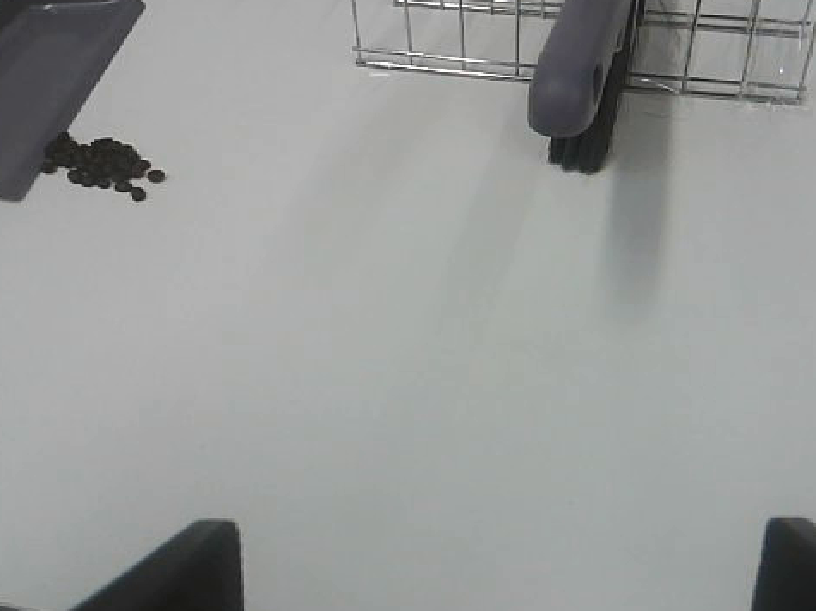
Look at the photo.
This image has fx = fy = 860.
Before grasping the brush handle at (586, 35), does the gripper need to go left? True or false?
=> false
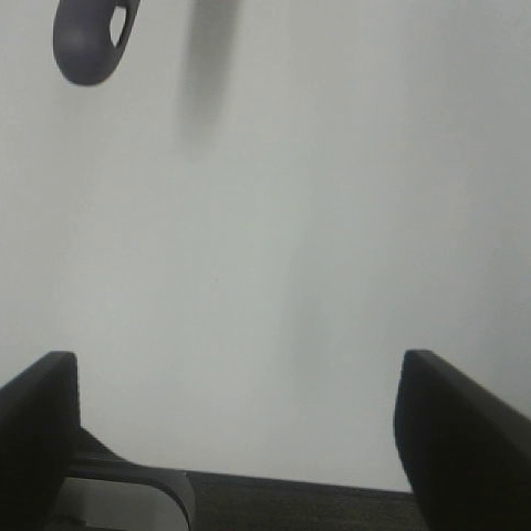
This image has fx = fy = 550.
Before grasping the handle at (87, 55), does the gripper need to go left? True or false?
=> true
